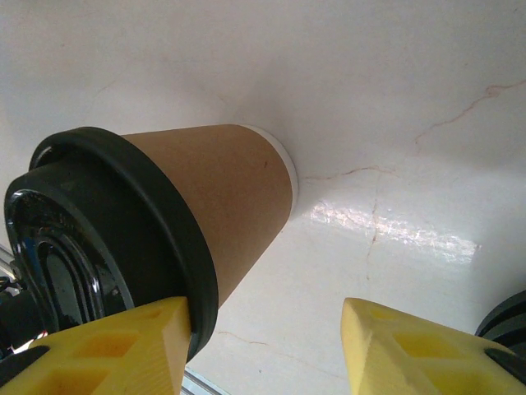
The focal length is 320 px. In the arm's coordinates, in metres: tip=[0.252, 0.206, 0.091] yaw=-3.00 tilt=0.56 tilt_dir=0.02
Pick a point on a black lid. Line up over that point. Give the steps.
Black lid: at (107, 239)
Where the gripper would land: (352, 212)
Error right in the image ~ -0.034 m
Error up in the image ~ 0.026 m, ignoring height (the point only appears below the landing spot because of the viewpoint)
Image right, in the arm's axes = (cos(yaw), sin(yaw)) = (cos(-3.00), sin(-3.00)) = (-0.990, -0.141)
Image up, in the arm's axes = (-sin(yaw), cos(yaw)) = (0.141, -0.990)
Move = error right * image right + error up * image up = -0.034 * (-0.990, -0.141) + 0.026 * (0.141, -0.990) = (0.037, -0.021) m
New position = tip + move = (0.252, 0.206) + (0.037, -0.021) = (0.289, 0.185) m
Length of the move = sqrt(0.037**2 + (-0.021)**2) = 0.043 m
Lined up before the move (within 0.02 m)? 0.043 >= 0.02, so no
